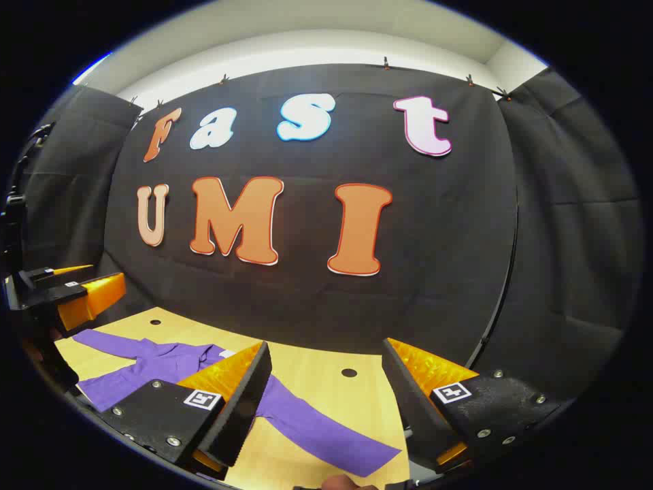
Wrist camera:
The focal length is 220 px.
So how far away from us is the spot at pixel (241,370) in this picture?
Seen from the camera, the spot at pixel (241,370) lies at a depth of 9.8cm.
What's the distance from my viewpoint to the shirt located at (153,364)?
The shirt located at (153,364) lies at roughly 40.4cm from the camera.
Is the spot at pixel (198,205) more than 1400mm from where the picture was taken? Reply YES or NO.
NO
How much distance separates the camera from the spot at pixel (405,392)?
Seen from the camera, the spot at pixel (405,392) lies at a depth of 8.4cm.
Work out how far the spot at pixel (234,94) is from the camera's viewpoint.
The spot at pixel (234,94) appears at a camera distance of 59.6cm.
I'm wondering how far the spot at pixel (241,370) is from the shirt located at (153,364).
Taking depth into account, the shirt located at (153,364) and the spot at pixel (241,370) are 65.3cm apart.
